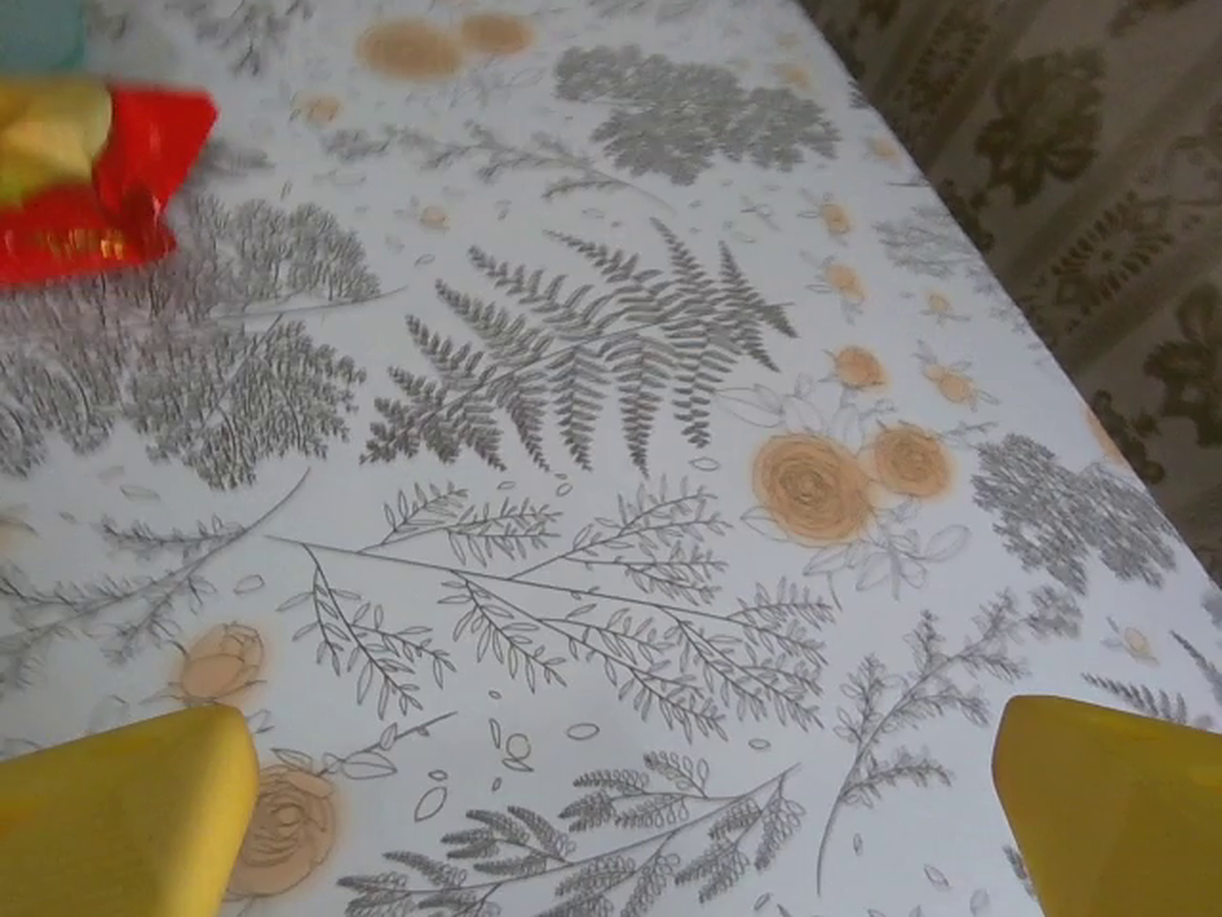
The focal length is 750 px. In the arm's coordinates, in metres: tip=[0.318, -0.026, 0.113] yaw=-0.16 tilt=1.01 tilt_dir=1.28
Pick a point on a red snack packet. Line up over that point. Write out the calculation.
Red snack packet: pixel (79, 228)
Where the gripper would land: (539, 828)
Error right in the picture ≈ -0.135 m
Error up in the picture ≈ 0.139 m
Picture right, in the arm's axes = (cos(yaw), sin(yaw)) = (cos(-0.16), sin(-0.16)) = (0.987, -0.159)
Picture up, in the arm's axes = (-sin(yaw), cos(yaw)) = (0.159, 0.987)
Move = error right × picture right + error up × picture up = -0.135 × (0.987, -0.159) + 0.139 × (0.159, 0.987) = (-0.111, 0.159) m
New position = tip + move = (0.318, -0.026) + (-0.111, 0.159) = (0.207, 0.133) m
Distance to move = √((-0.111)² + 0.159²) = 0.194 m
Lined up to begin with (within 0.02 m)? 0.194 ≥ 0.02, so no
